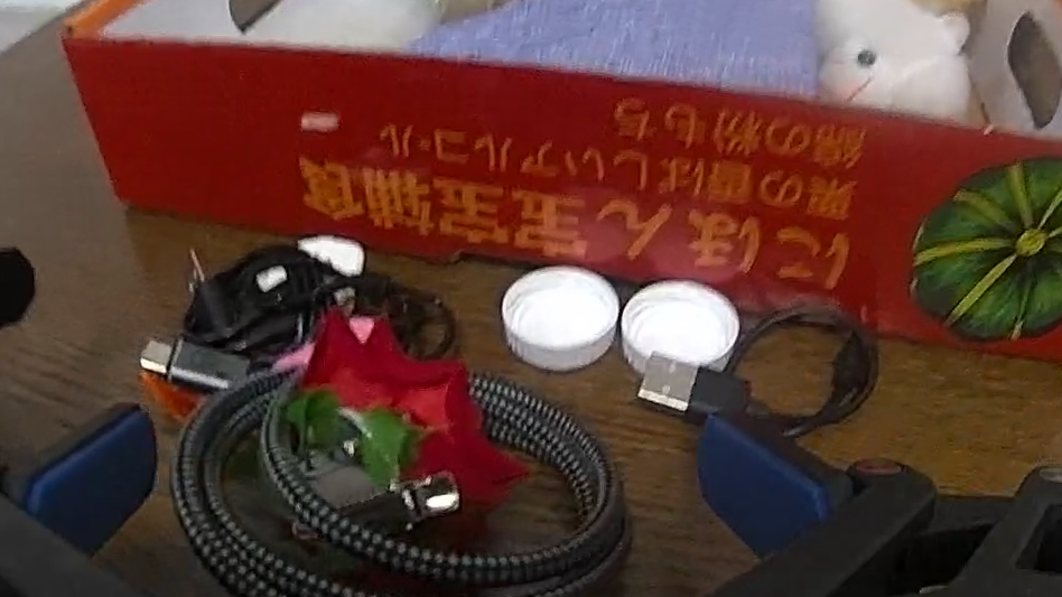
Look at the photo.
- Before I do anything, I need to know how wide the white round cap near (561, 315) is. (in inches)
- about 1.2 inches
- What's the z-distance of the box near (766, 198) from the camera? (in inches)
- about 7.5 inches
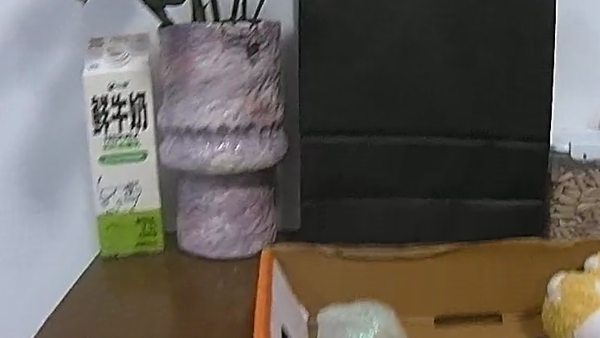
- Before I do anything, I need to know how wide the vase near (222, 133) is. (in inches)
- about 5.1 inches
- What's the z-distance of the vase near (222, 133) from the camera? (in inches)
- about 22.2 inches
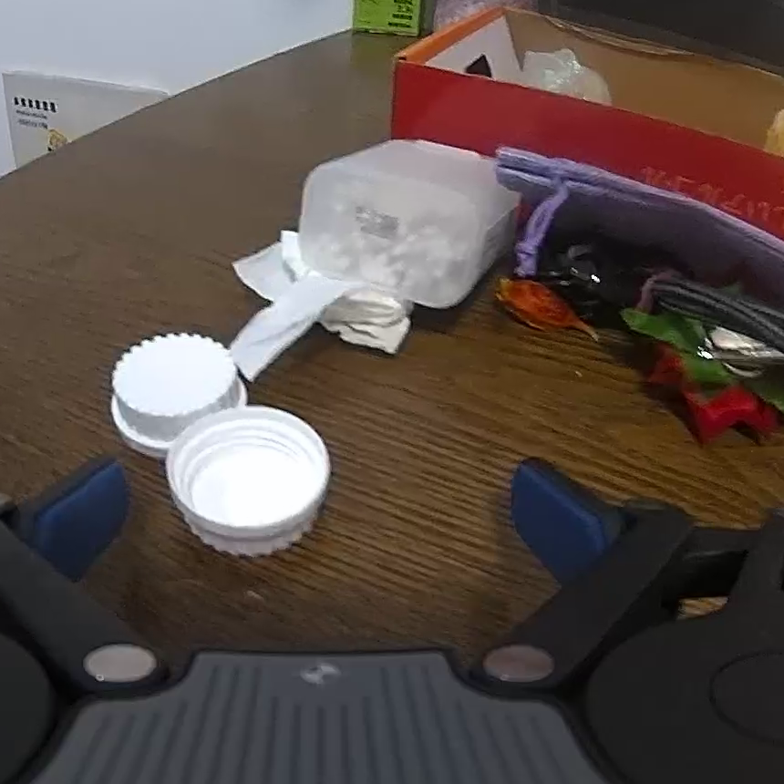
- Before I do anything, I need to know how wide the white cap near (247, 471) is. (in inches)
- about 1.6 inches
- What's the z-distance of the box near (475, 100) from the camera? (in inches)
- about 11.2 inches
